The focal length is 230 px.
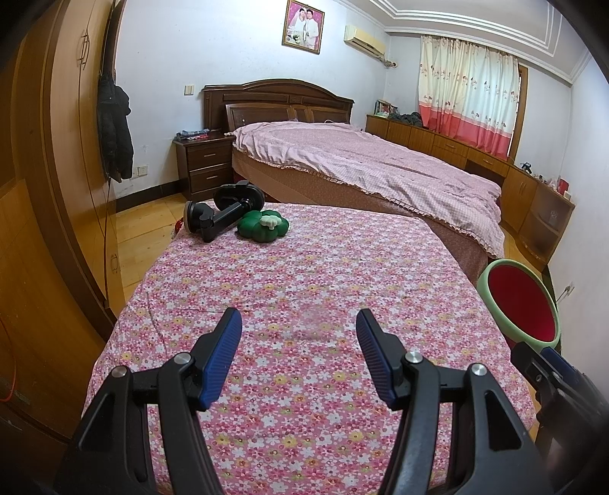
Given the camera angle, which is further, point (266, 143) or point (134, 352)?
point (266, 143)

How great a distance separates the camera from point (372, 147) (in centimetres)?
184.6

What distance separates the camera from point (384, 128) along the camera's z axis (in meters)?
3.04

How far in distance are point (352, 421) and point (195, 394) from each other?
7.11 inches

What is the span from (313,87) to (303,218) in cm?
253.2

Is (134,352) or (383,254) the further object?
(383,254)

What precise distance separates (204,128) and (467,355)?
2.27 metres

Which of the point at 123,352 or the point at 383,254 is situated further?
the point at 383,254

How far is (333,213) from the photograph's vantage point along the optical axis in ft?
1.71

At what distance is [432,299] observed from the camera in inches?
12.65

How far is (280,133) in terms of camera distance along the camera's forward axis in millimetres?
1746

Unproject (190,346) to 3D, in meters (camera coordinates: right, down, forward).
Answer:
(-0.126, 0.107, 0.229)

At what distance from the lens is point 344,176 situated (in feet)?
3.71

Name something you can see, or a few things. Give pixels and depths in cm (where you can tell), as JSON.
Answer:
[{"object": "pink flowered cloth", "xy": [305, 289], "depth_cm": 32.2}, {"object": "white stem", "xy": [272, 221], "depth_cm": 40.0}, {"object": "black suction-cup holder", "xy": [221, 213], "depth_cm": 40.6}, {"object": "wooden wardrobe", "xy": [57, 171]}, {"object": "nightstand", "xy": [204, 168], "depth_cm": 166.1}, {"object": "pink quilt", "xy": [362, 160]}]

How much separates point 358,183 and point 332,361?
98.0 centimetres

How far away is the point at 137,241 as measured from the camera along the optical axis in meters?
1.29

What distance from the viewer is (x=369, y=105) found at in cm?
307.6

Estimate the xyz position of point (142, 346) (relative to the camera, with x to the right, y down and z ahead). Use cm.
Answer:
(-18.8, 11.1, 21.3)
